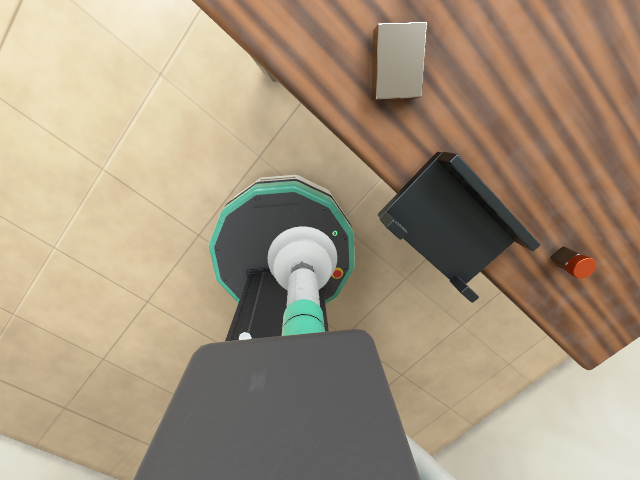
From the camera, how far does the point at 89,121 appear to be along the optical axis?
3.689 ft

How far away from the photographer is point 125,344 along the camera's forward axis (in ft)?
4.949

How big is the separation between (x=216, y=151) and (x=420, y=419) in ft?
6.350

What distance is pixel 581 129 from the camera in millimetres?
475

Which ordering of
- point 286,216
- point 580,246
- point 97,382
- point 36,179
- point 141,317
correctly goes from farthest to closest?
1. point 97,382
2. point 141,317
3. point 36,179
4. point 286,216
5. point 580,246

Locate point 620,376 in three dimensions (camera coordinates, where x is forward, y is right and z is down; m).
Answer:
(1.504, 1.541, 0.700)

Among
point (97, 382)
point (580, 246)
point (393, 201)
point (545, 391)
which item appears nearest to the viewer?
point (393, 201)

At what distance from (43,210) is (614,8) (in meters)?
1.795

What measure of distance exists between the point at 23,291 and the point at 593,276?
208.5cm

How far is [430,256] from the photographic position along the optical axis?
0.522 meters

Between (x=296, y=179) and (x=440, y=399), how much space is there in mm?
1611

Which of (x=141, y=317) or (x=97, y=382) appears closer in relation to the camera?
(x=141, y=317)

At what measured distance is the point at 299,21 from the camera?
400 mm

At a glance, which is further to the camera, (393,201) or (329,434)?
(393,201)

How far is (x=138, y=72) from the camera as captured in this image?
1075mm

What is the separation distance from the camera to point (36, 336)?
1.460 metres

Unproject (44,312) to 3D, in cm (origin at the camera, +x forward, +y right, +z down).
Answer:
(141.4, -132.7, 34.9)

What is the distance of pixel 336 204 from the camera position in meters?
1.134

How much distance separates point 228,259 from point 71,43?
93.3cm

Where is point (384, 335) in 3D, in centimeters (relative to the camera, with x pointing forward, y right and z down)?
(158.5, 34.8, 51.6)

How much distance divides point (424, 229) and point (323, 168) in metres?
0.809

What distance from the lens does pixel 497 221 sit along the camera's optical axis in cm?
49.0
